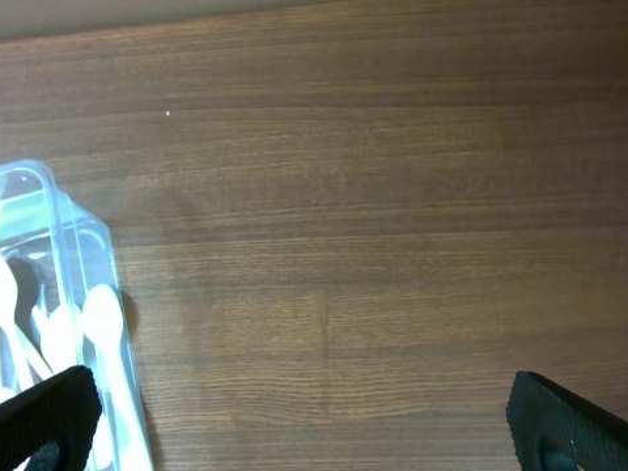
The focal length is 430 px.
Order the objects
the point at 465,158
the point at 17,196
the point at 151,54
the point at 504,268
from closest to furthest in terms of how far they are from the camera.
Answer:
the point at 17,196 < the point at 504,268 < the point at 465,158 < the point at 151,54

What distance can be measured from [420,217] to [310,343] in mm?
140

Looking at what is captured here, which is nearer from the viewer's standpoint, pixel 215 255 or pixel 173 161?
pixel 215 255

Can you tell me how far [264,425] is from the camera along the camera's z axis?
1.064 ft

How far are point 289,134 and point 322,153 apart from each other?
3.6 centimetres

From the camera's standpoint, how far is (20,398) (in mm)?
73

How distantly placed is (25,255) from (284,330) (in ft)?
0.760

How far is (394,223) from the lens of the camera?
1.195 ft

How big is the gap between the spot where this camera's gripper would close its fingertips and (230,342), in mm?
259

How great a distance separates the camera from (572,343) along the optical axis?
336mm

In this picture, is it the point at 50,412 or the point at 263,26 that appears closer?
the point at 50,412

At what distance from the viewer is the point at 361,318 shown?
0.344 meters

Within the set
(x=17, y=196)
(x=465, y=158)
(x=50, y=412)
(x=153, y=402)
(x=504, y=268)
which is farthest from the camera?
(x=465, y=158)

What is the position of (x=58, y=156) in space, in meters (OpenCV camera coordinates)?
(-0.239, -0.074, 0.387)

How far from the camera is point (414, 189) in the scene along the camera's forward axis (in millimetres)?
372

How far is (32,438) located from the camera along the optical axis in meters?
0.072

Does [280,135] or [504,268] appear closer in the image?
[504,268]

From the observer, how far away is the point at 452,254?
14.02 inches

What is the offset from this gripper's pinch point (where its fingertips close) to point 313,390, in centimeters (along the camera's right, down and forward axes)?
(0.2, 8.6, 23.5)

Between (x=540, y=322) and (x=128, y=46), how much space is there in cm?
45.5

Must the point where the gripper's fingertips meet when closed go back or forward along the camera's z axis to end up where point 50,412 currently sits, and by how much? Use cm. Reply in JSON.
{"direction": "back", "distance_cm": 1.8}

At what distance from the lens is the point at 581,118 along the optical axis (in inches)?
15.21

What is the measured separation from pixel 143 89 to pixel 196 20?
0.302 ft

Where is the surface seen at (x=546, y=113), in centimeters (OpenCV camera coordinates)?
(21.1, -11.1, 38.9)

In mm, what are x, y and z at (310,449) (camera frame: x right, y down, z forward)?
(-3, 161, 319)

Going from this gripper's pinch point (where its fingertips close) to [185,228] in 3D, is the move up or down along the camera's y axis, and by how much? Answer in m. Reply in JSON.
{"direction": "up", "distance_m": 0.041}

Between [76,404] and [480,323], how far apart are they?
0.316 metres
